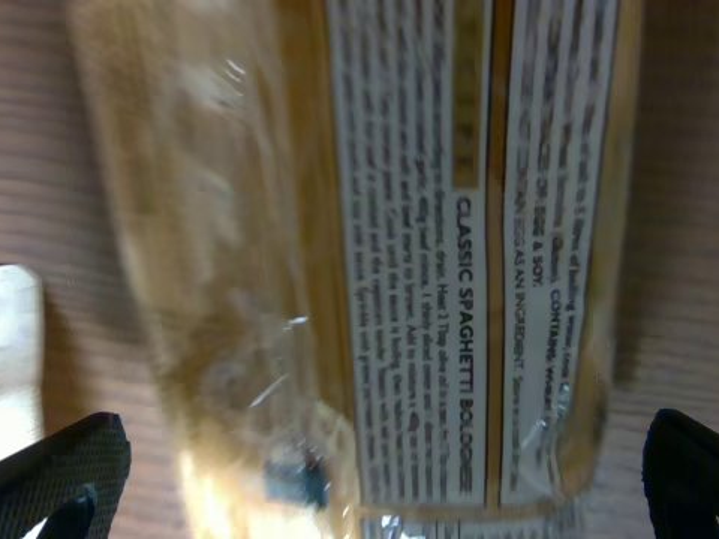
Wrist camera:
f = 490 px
distance camera to the spot at pixel (354, 397):
72 millimetres
distance camera to the spot at pixel (95, 198):
103 millimetres
distance camera to the spot at pixel (586, 445):
79 millimetres
distance camera to the spot at pixel (424, 502):
76 millimetres
distance camera to the spot at pixel (125, 201):
77 millimetres
distance camera to the spot at pixel (102, 259):
107 millimetres
the spot at pixel (44, 213) camera depth:
104 millimetres
